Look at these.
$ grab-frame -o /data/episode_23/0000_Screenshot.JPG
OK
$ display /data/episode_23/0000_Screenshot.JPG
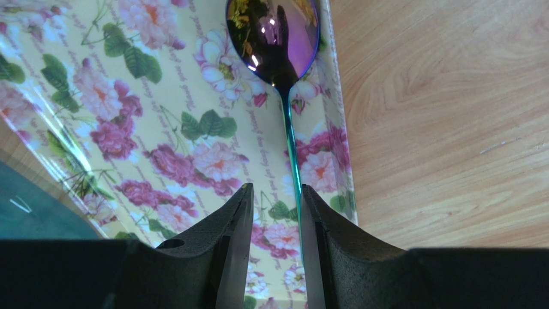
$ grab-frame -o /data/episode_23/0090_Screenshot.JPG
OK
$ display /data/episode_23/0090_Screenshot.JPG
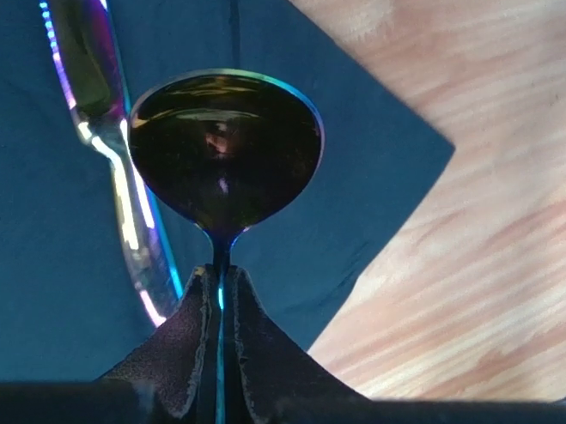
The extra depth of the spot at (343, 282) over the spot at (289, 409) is 23.5cm.
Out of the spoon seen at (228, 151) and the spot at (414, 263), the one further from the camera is the spot at (414, 263).
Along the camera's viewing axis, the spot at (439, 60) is 23.7cm out.
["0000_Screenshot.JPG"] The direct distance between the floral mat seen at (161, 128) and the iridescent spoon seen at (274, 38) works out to 9.7cm.
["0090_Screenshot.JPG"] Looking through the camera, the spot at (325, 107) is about 22.3cm away.
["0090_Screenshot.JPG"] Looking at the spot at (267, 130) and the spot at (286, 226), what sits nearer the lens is the spot at (267, 130).
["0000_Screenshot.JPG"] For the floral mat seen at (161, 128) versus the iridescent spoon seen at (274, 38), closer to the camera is the iridescent spoon.
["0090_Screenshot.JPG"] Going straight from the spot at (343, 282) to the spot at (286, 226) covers 4.7cm.
